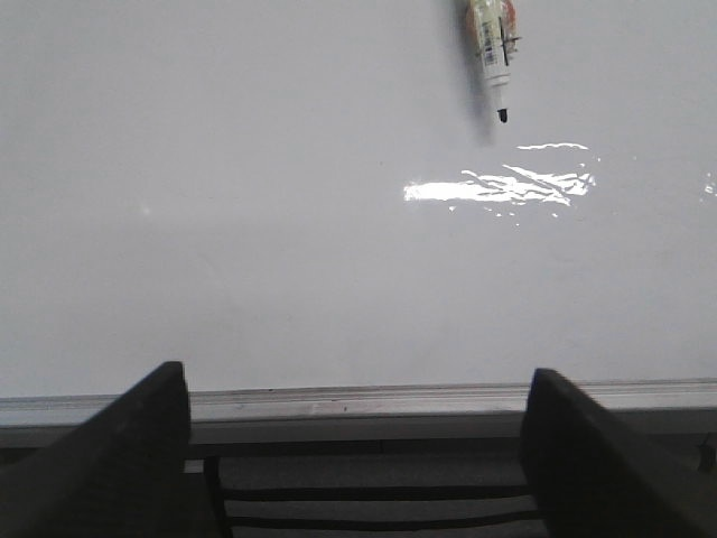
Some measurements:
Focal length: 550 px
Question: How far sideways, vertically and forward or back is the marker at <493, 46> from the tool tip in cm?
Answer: Right by 8 centimeters, up by 7 centimeters, forward by 24 centimeters.

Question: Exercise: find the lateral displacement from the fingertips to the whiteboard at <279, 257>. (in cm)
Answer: Left by 5 centimeters.

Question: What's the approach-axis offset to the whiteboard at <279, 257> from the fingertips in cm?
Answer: About 23 centimeters.

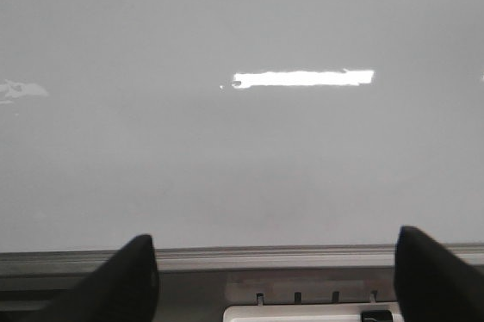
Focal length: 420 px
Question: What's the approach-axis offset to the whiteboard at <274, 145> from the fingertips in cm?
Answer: About 21 centimeters.

